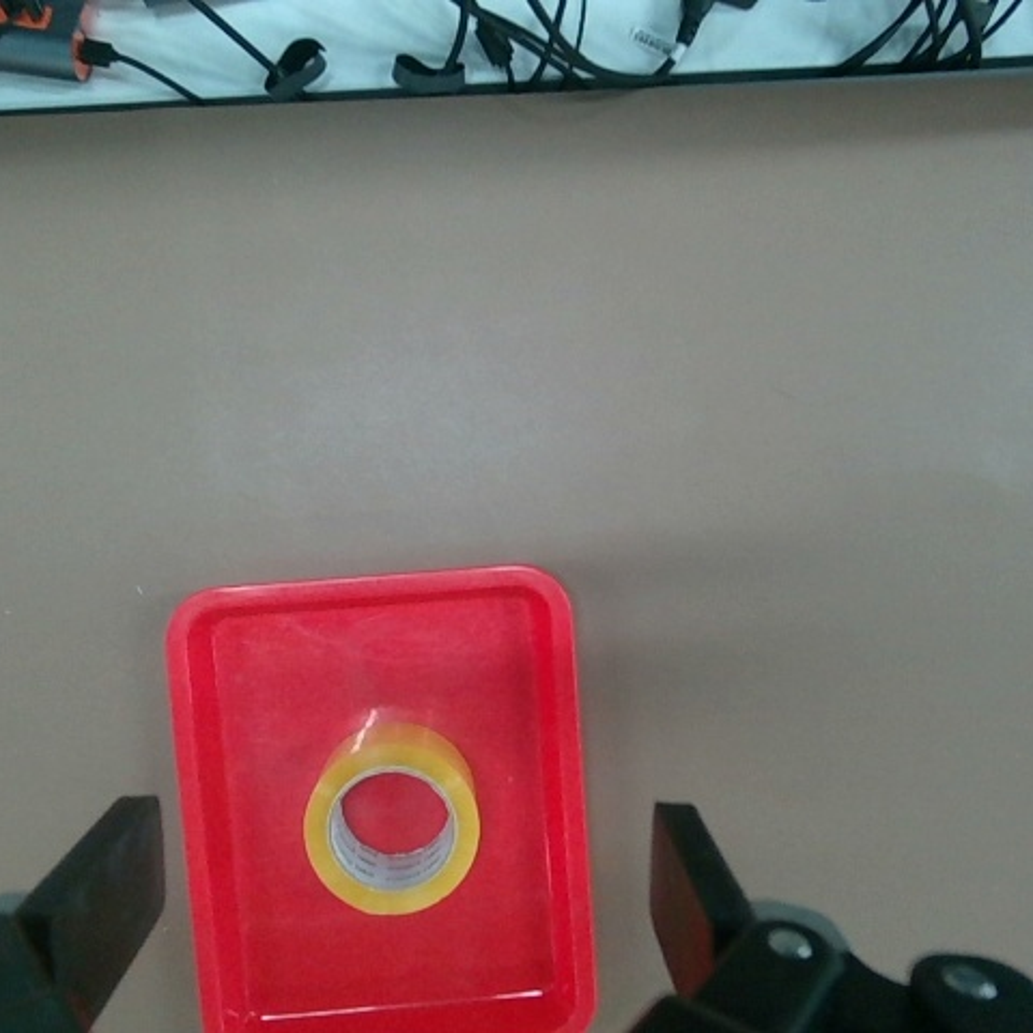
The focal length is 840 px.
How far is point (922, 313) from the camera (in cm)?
57.2
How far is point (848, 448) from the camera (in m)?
0.57
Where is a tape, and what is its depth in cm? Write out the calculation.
Position in the image: (381, 883)
Edges: (391, 724), (391, 913)
Span in pixels = 913 - 724 = 189 px
Real span ≈ 11.7 cm
Distance = focal length × real span / span in pixels = 840 × 11.7 / 189 = 52.0 cm
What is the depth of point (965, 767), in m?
0.59
